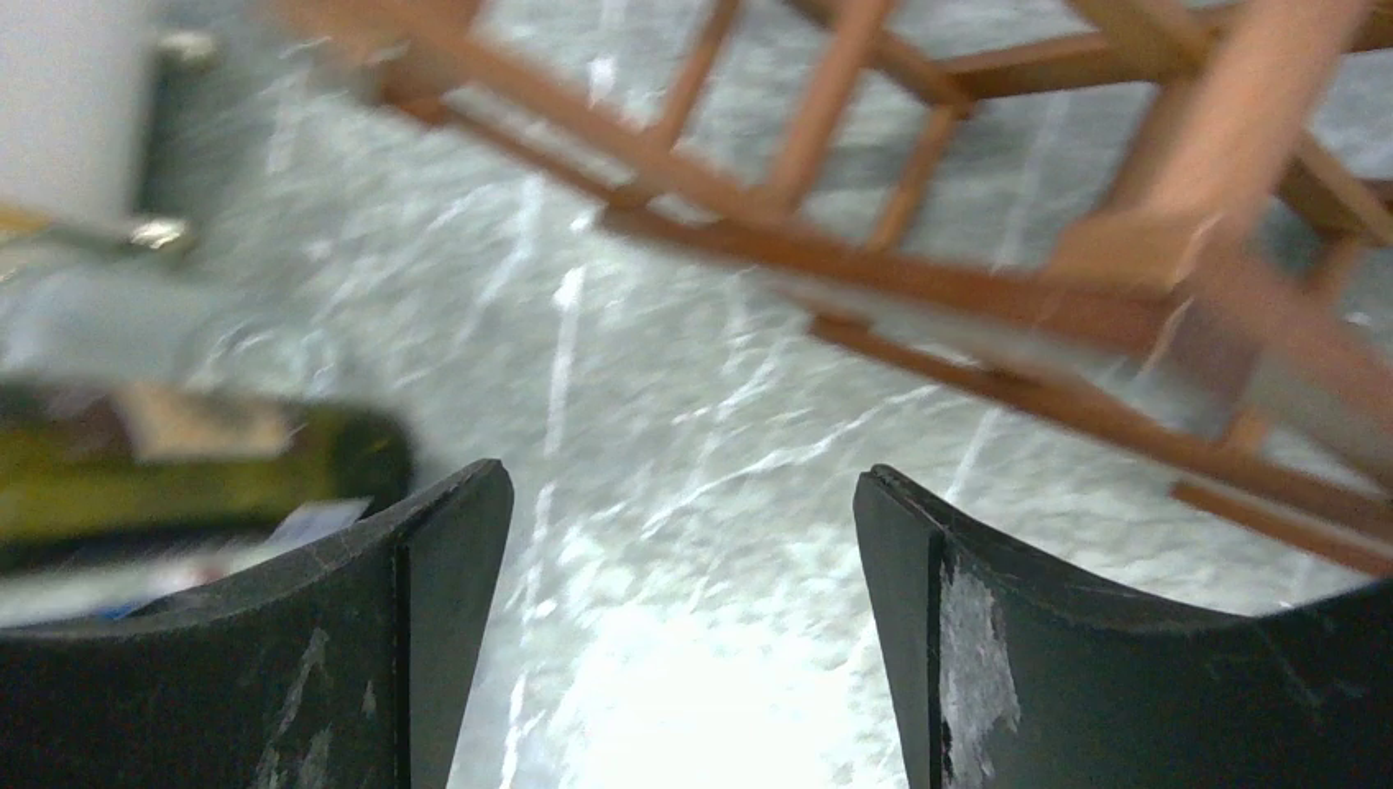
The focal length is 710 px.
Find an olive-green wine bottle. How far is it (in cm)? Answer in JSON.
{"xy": [128, 459], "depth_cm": 25.6}
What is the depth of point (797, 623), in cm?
32.3
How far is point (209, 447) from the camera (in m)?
0.284
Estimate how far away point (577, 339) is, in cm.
37.1
